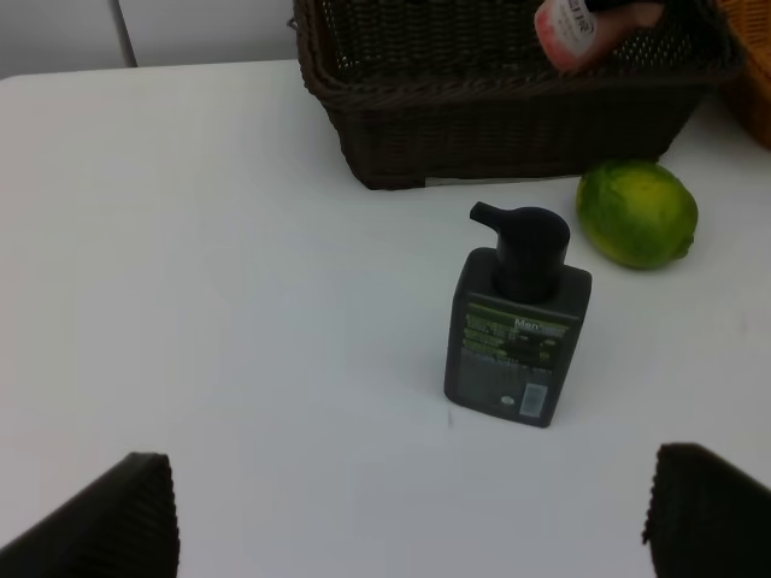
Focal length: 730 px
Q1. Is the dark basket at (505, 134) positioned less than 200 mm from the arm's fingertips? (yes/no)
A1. No

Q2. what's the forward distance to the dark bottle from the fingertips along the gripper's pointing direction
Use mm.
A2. Approximately 216 mm

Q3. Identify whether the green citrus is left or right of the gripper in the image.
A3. Right

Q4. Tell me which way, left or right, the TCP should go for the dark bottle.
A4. Right

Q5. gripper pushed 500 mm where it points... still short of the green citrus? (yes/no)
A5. No

